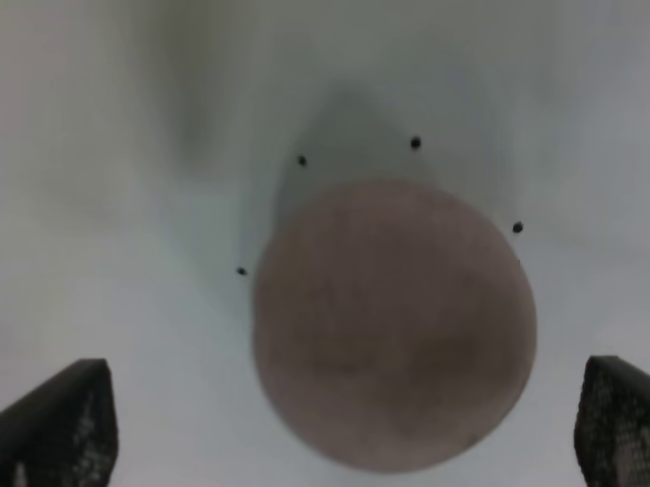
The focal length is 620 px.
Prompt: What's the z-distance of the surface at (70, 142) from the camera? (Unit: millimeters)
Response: Around 182 millimeters.

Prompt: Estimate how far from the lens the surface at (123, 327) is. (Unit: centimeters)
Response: About 18.9 centimeters.

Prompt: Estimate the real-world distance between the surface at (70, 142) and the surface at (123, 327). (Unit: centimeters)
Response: Best guess: 5.7 centimeters.

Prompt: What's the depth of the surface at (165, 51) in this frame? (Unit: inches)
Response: I'd say 6.9 inches.

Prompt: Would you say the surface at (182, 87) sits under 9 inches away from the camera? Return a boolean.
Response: true

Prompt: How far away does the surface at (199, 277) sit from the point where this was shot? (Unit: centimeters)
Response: Approximately 18.6 centimeters.

